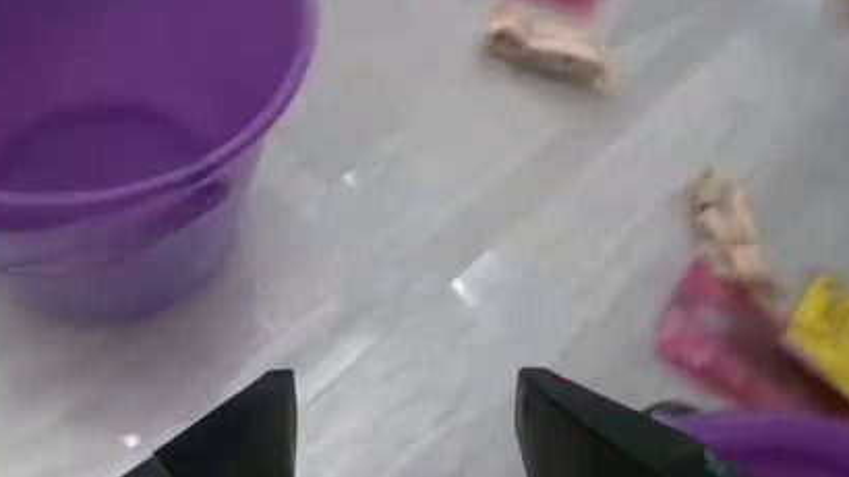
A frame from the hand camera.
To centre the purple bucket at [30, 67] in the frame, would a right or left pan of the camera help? Left.
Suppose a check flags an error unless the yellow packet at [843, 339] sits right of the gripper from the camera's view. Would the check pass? Yes.
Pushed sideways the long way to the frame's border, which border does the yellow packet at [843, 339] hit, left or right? Left.
